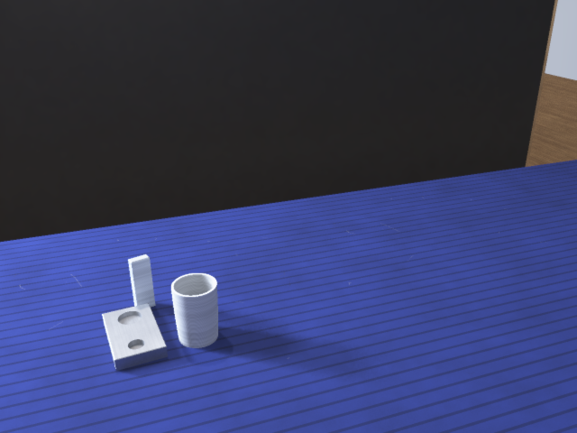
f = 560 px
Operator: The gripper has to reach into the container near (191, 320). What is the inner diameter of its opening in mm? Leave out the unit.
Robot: 34
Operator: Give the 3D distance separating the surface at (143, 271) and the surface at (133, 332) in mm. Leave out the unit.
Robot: 59
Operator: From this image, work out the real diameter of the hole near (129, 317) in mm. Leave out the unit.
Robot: 20
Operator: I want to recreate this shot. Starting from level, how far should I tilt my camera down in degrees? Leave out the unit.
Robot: 24
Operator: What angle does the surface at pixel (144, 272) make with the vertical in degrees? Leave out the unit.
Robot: 0
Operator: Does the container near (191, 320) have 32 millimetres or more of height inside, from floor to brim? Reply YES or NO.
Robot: YES.
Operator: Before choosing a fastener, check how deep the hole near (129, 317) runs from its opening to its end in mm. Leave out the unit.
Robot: 4
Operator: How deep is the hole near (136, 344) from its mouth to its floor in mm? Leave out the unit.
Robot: 5
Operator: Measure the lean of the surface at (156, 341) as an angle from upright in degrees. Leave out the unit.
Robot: 90
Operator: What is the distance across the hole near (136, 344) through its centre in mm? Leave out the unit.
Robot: 13
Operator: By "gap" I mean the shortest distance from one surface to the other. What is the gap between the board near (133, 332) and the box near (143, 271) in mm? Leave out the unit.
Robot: 5
